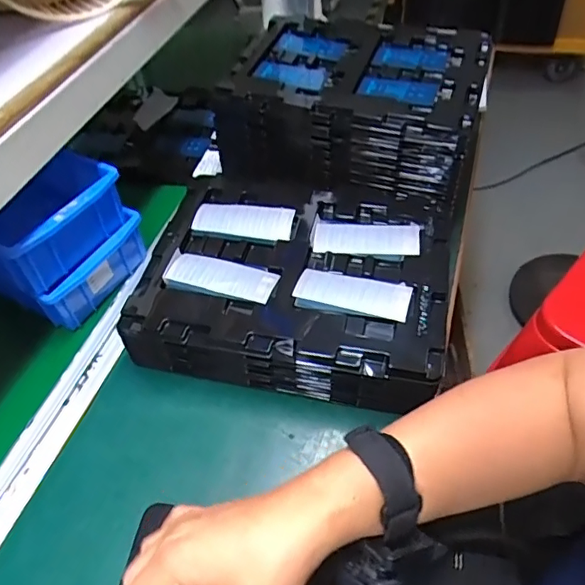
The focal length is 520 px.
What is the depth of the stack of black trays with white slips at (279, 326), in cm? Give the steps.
Endpoints: (122, 309), (444, 368)
Real size: about 32.0 cm
Size in pixels = sqrt((444 - 122)^2 + (368 - 309)^2) = 327 px
Depth = focal length * real size / size in pixels = 520 * 32.0 / 327 = 50.9 cm
